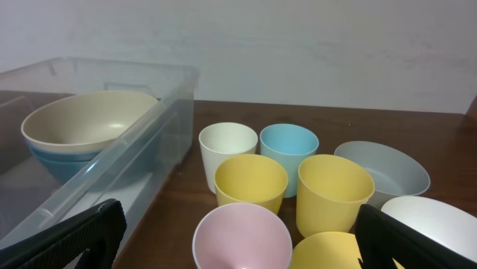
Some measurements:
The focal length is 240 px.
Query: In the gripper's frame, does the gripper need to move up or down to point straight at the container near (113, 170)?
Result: down
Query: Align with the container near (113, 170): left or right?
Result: left
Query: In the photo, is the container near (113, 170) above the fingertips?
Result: yes
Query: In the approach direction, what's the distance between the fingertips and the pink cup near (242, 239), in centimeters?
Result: about 9.5 cm
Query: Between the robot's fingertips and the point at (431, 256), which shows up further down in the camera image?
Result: the point at (431, 256)
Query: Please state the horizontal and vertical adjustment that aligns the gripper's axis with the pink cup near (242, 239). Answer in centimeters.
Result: right by 0.5 cm, then down by 11.6 cm
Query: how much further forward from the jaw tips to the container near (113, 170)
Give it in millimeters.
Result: about 85 mm
